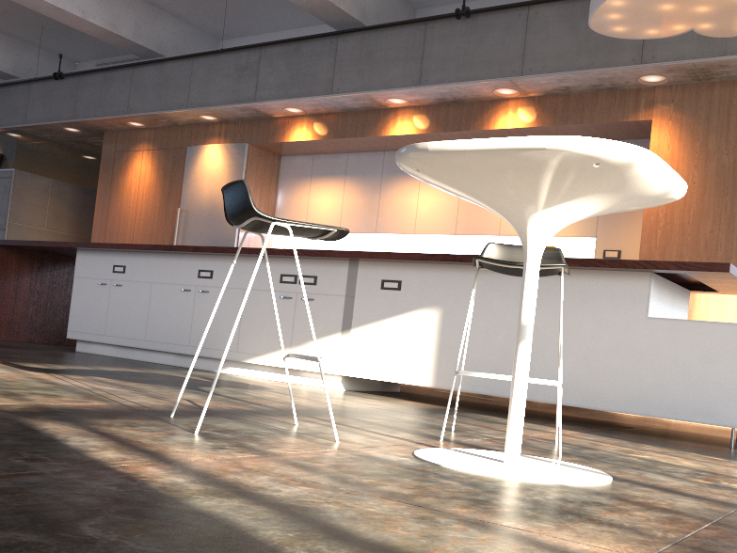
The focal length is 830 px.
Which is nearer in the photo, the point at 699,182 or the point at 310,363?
the point at 310,363

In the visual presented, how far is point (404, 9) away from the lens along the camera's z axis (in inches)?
350

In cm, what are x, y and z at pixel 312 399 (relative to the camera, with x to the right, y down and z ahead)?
(-31, 69, 463)

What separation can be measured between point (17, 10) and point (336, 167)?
4.60 metres

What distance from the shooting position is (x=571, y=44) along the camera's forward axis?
22.5 ft

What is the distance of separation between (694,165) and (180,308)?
4.26 meters

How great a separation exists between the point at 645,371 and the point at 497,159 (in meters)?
2.65

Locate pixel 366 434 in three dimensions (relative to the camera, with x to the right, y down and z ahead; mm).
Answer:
(-7, 592, 3102)

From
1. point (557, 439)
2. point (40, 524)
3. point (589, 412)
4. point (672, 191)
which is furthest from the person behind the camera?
point (589, 412)

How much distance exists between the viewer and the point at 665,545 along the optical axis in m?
1.61

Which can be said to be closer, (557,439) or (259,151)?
(557,439)

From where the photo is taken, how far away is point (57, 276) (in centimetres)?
861

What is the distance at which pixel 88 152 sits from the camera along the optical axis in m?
12.3

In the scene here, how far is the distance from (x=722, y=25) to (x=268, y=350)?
3.80 meters

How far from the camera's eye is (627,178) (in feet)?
7.81

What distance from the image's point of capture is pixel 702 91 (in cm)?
671

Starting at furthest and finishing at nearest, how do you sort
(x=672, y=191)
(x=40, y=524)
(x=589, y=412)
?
(x=589, y=412) → (x=672, y=191) → (x=40, y=524)

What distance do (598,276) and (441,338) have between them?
1.08m

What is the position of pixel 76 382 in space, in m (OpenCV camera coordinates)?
(-1.42, 0.52, 4.06)

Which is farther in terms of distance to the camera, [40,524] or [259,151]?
[259,151]

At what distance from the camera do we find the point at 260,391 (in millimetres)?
4785

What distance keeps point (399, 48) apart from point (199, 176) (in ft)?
10.1

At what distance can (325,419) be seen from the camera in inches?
137
